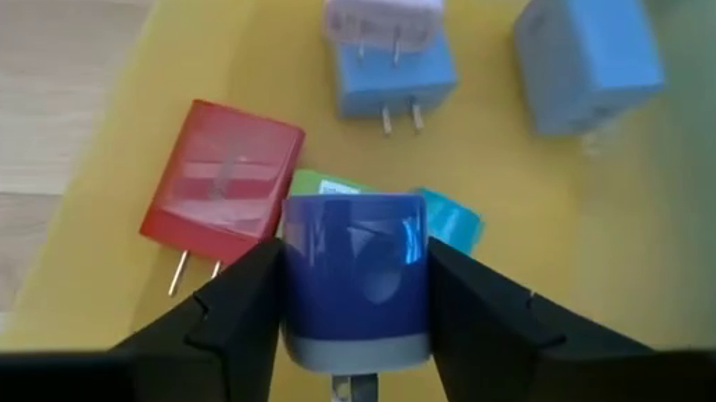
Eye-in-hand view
Viewing this photo the right way up, on which side of the red plug adapter near column 224, row 190 does the blue plug adapter near column 354, row 271 appear: right or left? Right.
If the rule is 'grab the blue plug adapter near column 354, row 271 unless it is farther from the camera than the red plug adapter near column 224, row 190', should the blue plug adapter near column 354, row 271 be grabbed? Yes.
Which side of the blue plug adapter near column 354, row 271 would I tap, right or left as seen in the image, to move it farther from the red plug adapter near column 224, row 190? Left.
Does the blue plug adapter near column 354, row 271 fall short of being as close to the camera as the red plug adapter near column 224, row 190? No.
